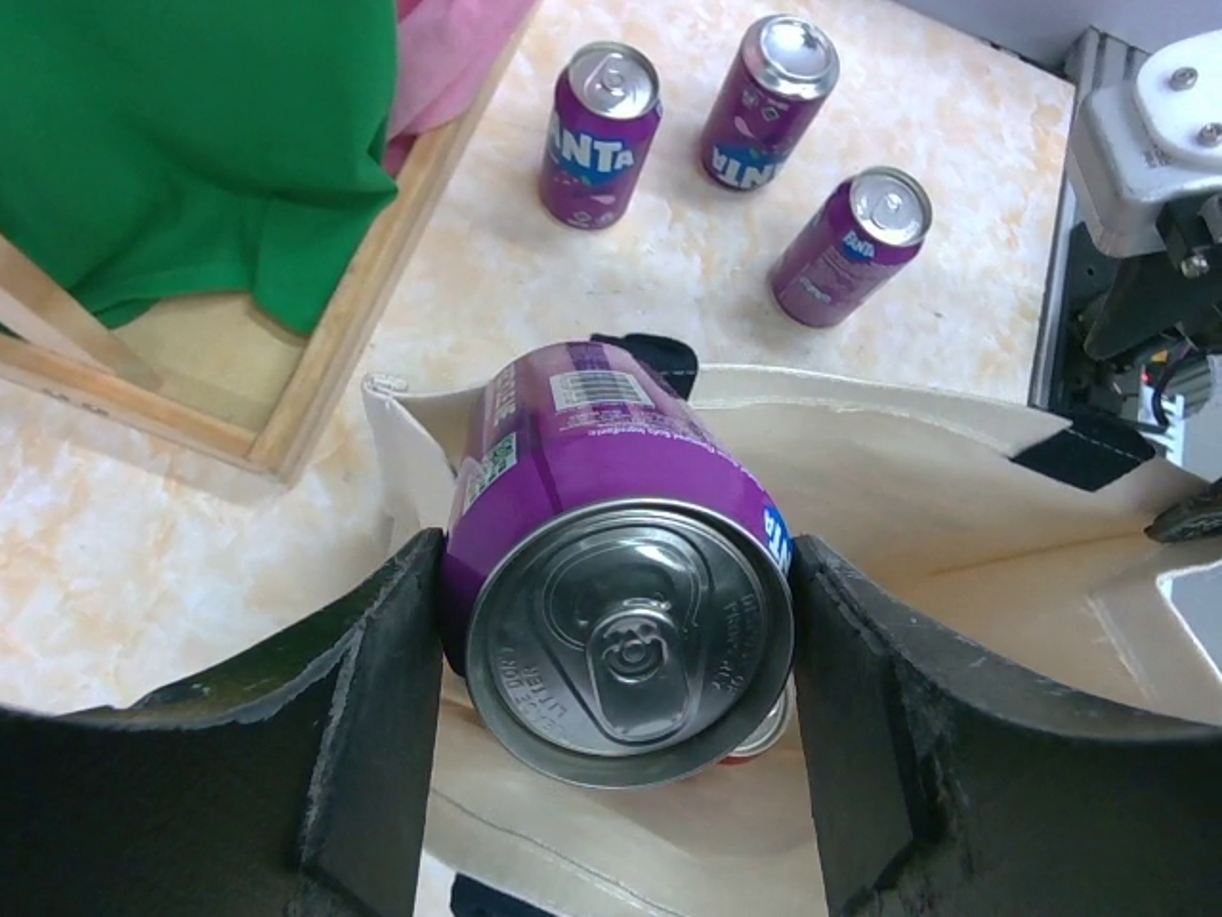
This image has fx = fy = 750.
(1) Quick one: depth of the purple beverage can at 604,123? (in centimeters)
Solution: 42 cm
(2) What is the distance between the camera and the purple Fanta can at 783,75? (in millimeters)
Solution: 454 mm
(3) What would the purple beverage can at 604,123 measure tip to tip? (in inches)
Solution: 5 in
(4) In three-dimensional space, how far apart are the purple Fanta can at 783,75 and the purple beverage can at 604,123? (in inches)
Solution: 5 in
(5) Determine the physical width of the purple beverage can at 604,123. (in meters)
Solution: 0.06 m
